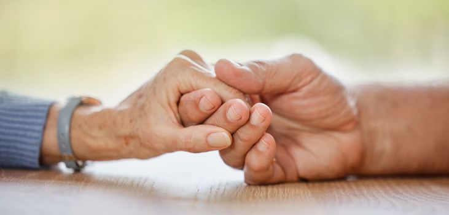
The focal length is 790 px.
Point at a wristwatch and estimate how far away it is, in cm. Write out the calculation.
Position in the image: (66, 130)
Endpoints: (66, 166), (75, 96)
Apparent span = sqrt((75 - 66)^2 + (166 - 96)^2) = 71 px
Physical span: about 6.0 cm
Depth = focal length * physical span / apparent span = 790 * 6.0 / 71 = 66.8 cm
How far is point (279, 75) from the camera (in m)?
0.635
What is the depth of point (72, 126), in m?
0.675
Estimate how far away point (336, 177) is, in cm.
66.7
